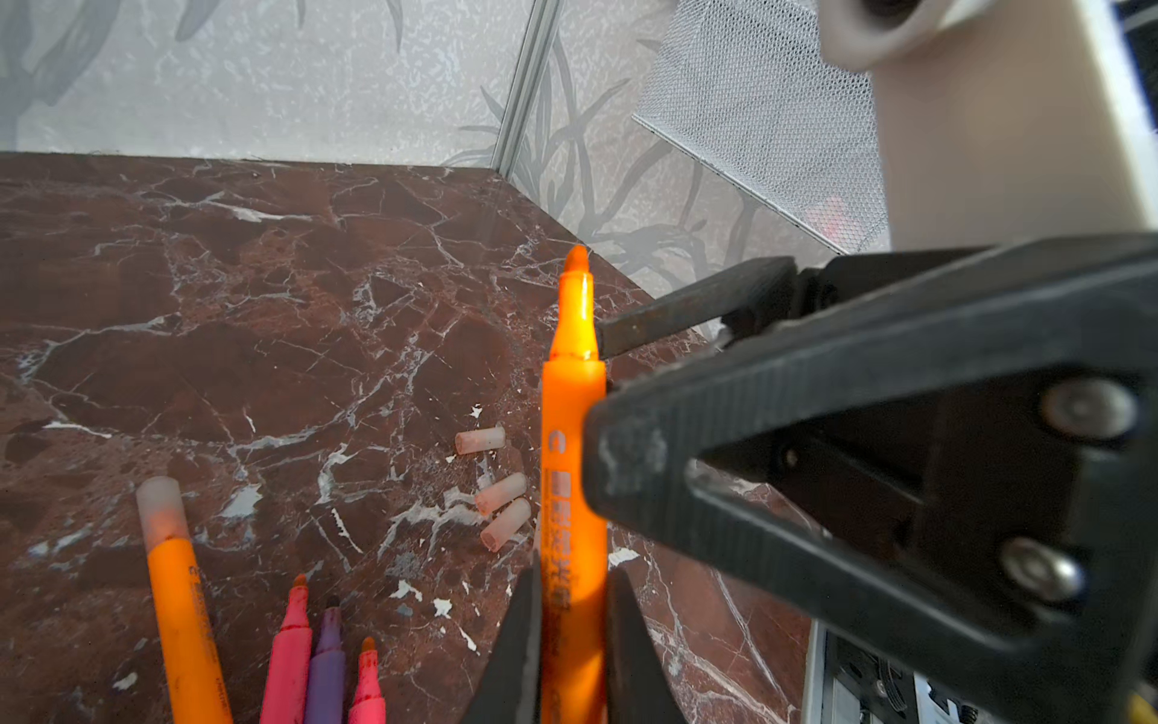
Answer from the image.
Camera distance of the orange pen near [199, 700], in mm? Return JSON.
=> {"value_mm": 163}
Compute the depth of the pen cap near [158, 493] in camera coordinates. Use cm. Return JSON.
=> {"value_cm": 20.3}
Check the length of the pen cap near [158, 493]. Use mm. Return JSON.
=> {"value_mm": 33}
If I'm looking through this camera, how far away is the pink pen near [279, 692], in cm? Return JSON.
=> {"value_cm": 17.4}
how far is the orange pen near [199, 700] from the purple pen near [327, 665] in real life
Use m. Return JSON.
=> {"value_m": 0.044}
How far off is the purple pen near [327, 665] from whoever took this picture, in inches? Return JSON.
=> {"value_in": 7.4}
